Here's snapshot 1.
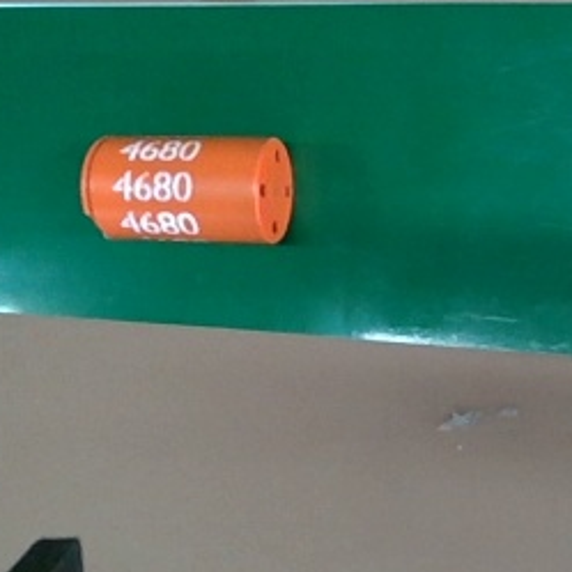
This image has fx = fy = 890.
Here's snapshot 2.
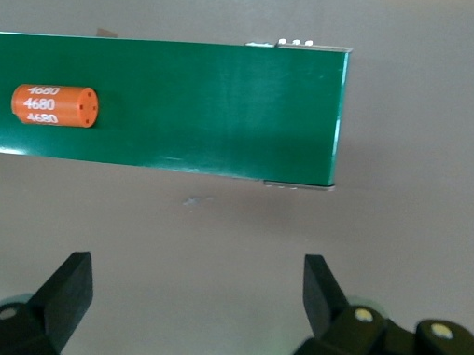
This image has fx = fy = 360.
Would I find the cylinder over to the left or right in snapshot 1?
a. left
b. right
a
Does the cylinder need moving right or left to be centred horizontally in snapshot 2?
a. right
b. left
a
